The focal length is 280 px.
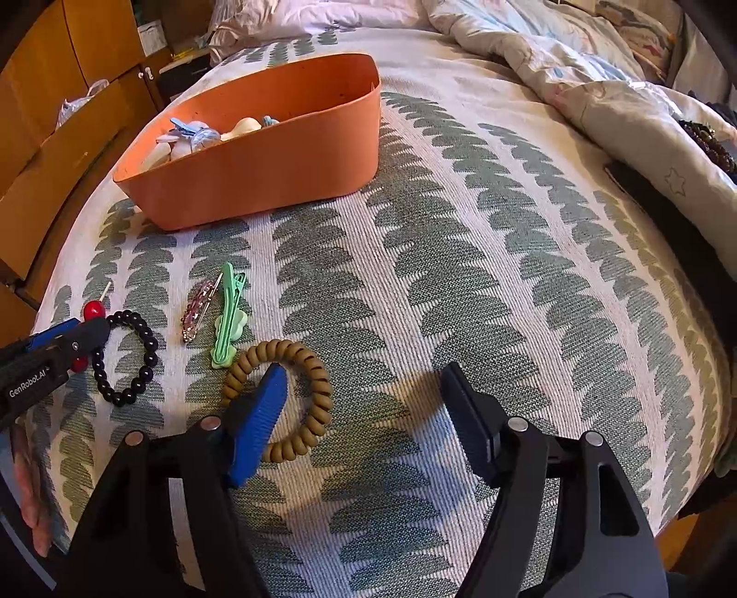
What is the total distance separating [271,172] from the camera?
145 millimetres

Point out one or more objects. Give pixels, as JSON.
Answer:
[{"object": "tan coil hair tie", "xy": [322, 401]}, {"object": "rumpled duvet", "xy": [599, 88]}]

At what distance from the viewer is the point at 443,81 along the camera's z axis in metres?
0.287

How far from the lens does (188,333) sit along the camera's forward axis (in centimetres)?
13.9

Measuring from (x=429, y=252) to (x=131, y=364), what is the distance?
19.2 centimetres

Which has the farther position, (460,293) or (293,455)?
(460,293)

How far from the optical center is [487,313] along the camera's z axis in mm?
129

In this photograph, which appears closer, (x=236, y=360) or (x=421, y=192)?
(x=236, y=360)

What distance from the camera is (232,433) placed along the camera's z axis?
7.2cm

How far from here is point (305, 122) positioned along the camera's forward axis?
11.7cm

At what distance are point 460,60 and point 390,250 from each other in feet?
1.536

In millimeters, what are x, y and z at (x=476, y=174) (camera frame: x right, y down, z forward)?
(76, -82, 169)

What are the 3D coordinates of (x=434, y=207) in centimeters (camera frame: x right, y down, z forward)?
(4.1, -5.1, 15.6)

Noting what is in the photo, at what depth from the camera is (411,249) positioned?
0.146 metres

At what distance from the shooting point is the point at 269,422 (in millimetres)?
94

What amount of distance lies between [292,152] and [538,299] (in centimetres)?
15.1

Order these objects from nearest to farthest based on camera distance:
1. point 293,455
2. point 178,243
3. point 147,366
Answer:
point 293,455
point 147,366
point 178,243

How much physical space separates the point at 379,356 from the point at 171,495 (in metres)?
0.132
